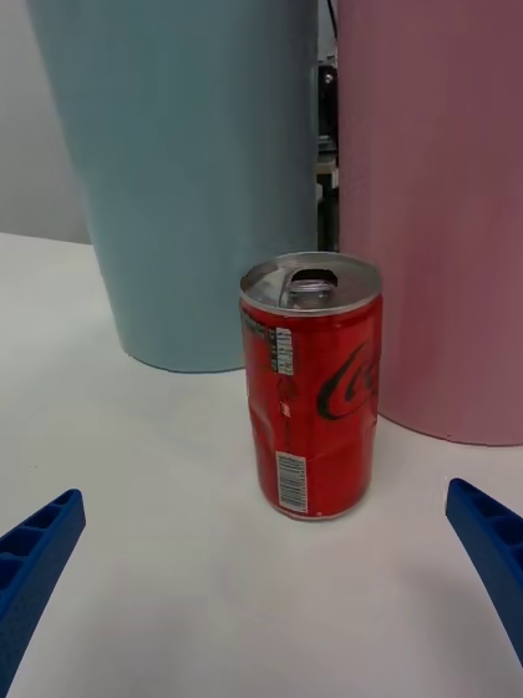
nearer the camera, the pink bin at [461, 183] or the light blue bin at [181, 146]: pink bin
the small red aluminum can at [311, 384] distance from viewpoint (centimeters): 17.0
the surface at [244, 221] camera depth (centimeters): 26.8
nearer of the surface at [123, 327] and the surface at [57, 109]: surface at [57, 109]
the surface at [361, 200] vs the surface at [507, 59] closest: surface at [507, 59]
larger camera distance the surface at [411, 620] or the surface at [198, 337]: surface at [198, 337]
